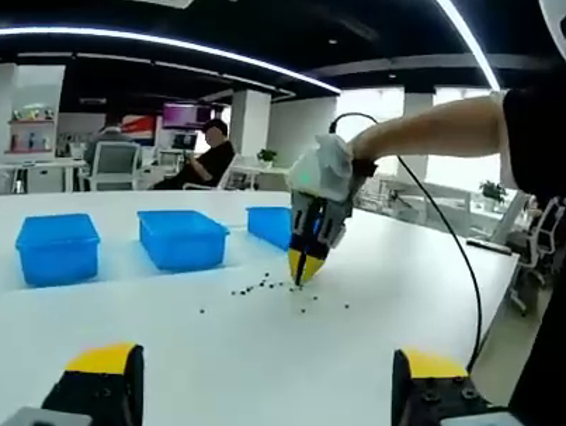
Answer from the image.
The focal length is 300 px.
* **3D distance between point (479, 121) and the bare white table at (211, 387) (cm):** 40.1
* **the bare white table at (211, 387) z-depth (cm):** 19.3
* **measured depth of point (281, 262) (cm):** 49.5
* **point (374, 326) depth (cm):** 31.1
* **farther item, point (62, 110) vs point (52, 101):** point (62, 110)
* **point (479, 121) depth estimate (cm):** 29.7
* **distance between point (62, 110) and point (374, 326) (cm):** 538.2
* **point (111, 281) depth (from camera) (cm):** 32.9
